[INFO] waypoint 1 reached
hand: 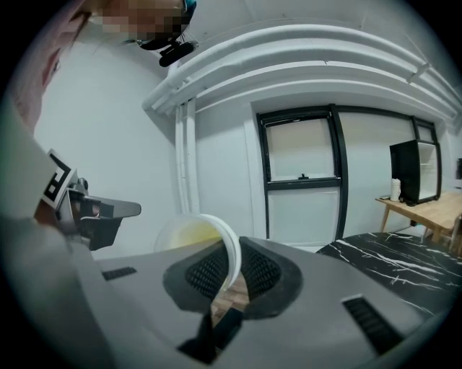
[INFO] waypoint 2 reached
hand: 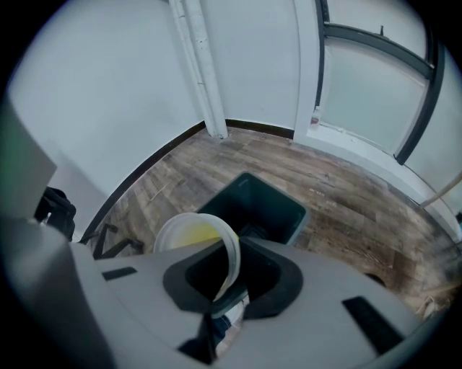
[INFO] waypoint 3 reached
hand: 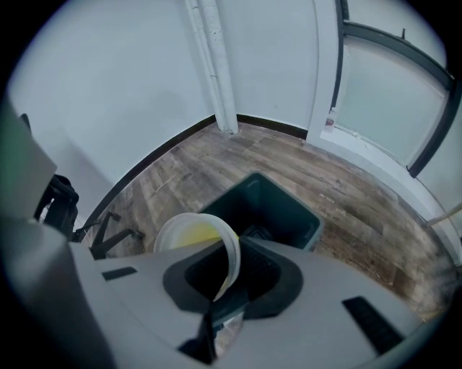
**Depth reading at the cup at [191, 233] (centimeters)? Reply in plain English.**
The camera is separated from the cup at [191, 233] by 11 centimeters.

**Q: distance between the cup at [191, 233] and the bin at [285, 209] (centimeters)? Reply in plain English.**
In the real scene, the cup at [191, 233] and the bin at [285, 209] are separated by 19 centimeters, point to point.

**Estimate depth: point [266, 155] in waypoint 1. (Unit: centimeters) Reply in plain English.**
The z-distance from the camera to point [266, 155] in waypoint 1 is 122 centimeters.

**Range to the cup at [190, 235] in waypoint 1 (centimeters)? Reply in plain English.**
The image puts the cup at [190, 235] in waypoint 1 at a depth of 11 centimeters.

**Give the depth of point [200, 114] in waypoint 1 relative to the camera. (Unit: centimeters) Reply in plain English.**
Looking through the camera, point [200, 114] in waypoint 1 is about 121 centimeters away.

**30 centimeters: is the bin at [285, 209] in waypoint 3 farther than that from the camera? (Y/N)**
N

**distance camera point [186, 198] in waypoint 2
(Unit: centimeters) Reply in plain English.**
Relative to the camera, point [186, 198] in waypoint 2 sits at a depth of 61 centimeters.

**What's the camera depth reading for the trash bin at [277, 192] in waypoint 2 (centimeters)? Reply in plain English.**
The distance between the camera and the trash bin at [277, 192] in waypoint 2 comes out to 22 centimeters.

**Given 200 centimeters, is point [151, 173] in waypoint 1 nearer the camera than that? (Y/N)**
Y

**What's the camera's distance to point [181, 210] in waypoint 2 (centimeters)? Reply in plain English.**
The depth of point [181, 210] in waypoint 2 is 56 centimeters.

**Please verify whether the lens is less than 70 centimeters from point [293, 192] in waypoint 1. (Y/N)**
N

